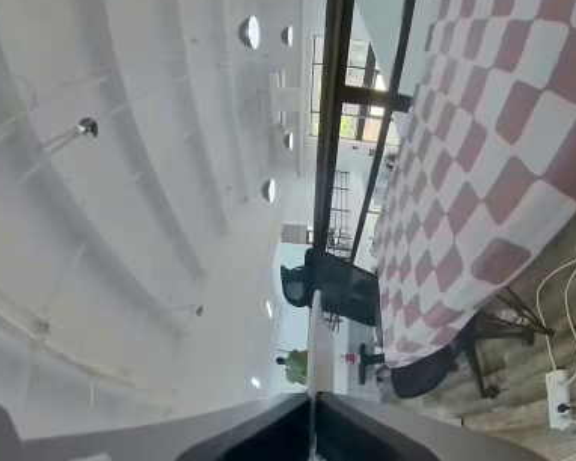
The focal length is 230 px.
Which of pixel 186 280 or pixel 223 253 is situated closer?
pixel 186 280

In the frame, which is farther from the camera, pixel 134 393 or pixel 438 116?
pixel 134 393

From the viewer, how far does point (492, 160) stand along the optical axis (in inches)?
11.00

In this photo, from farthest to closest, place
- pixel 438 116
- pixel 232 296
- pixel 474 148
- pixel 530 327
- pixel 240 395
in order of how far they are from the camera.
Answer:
pixel 232 296, pixel 240 395, pixel 530 327, pixel 438 116, pixel 474 148

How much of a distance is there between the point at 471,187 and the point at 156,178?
4291 millimetres

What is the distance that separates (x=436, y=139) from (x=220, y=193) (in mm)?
5379

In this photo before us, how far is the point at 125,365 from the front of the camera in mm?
2758

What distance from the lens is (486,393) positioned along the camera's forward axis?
0.72m

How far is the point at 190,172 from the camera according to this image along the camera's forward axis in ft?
15.26

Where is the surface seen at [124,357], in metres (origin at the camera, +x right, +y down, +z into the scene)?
(-2.544, 1.741, 2.776)

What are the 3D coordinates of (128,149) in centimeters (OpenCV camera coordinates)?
(-234.1, -127.9, 317.5)

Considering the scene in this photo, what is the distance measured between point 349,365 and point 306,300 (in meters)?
0.49

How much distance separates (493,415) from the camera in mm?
660

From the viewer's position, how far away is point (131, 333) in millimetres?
3044

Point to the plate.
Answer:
(314,345)

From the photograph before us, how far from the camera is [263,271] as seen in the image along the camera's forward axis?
5321 mm

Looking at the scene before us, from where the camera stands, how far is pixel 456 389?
41.47 inches

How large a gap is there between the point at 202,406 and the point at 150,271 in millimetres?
2764
